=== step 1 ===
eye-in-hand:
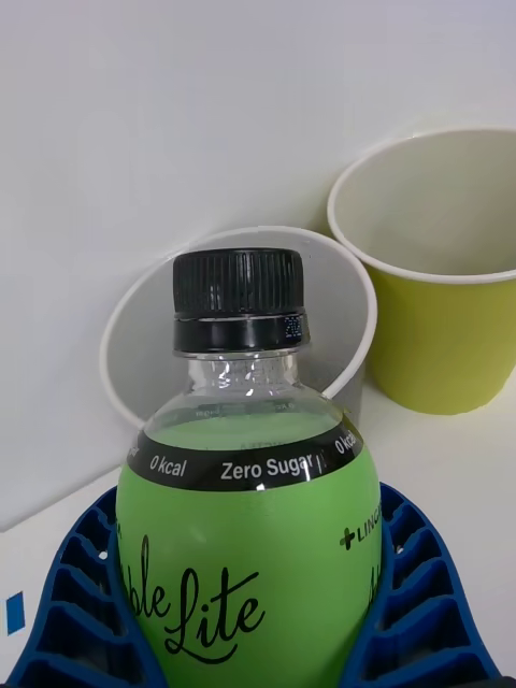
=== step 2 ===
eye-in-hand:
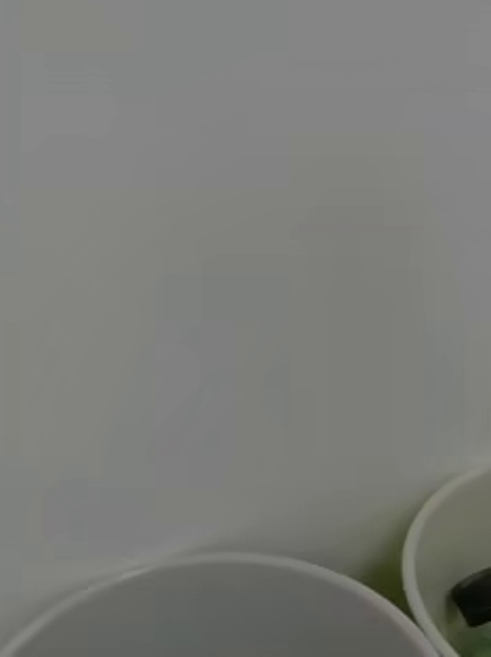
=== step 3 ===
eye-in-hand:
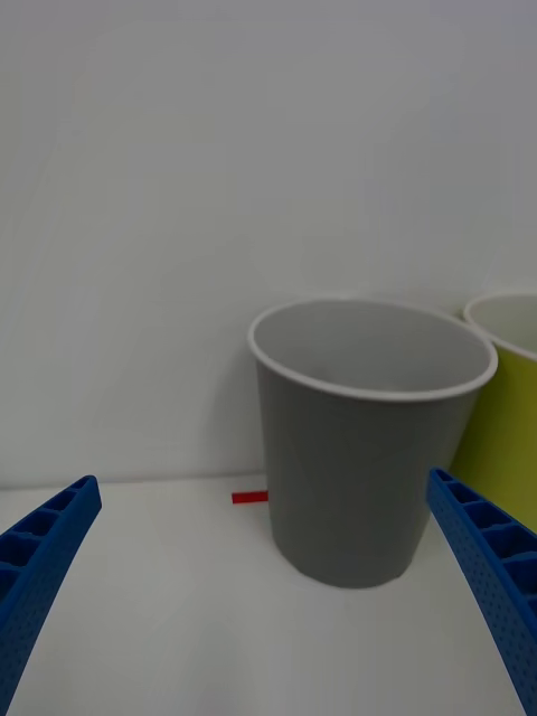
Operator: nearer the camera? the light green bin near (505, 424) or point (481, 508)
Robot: Point (481, 508)
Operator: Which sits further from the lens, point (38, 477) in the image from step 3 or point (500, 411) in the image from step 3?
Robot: Point (38, 477) in the image from step 3
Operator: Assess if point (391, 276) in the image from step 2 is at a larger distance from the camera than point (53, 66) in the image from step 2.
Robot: Yes
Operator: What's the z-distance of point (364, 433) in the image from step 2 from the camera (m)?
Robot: 0.420 metres
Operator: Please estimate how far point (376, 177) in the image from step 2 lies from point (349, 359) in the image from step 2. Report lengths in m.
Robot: 0.085 metres
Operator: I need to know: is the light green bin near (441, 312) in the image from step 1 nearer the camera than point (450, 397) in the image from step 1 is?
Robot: Yes
